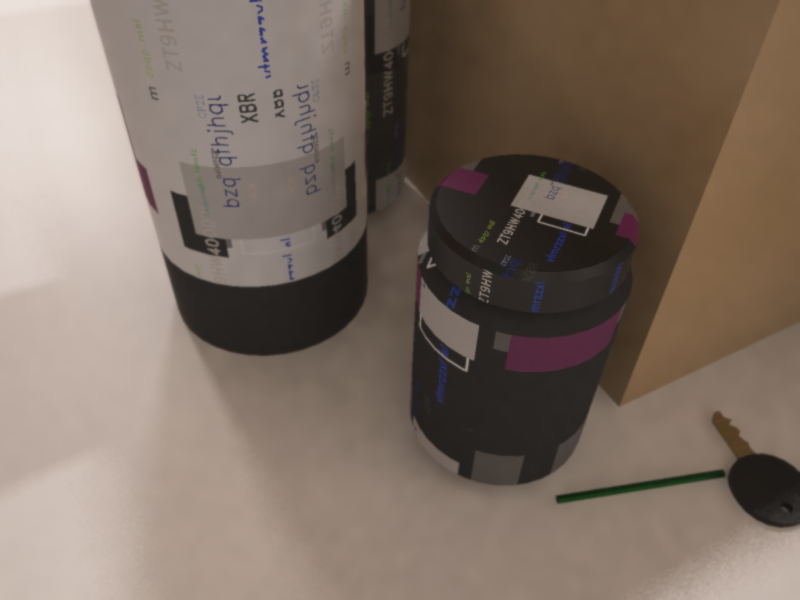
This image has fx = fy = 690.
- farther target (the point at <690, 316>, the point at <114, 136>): The point at <114, 136>.
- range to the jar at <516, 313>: 189 mm.
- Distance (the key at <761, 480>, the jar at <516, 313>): 130 mm.
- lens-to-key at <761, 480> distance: 249 mm.
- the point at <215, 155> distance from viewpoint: 222 mm.
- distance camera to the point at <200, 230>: 246 mm.
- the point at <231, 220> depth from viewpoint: 241 mm.
